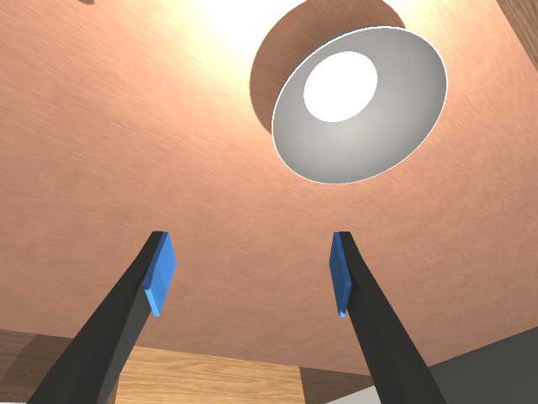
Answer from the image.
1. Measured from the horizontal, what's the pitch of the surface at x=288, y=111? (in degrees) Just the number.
49
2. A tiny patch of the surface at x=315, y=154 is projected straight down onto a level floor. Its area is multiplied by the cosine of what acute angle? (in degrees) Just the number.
54
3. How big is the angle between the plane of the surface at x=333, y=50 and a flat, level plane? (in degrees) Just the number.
44
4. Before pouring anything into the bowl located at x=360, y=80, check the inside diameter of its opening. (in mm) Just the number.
202
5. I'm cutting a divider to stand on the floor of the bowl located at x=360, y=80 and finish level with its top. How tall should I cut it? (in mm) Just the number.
75
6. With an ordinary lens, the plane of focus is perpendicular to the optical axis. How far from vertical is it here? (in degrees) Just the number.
43
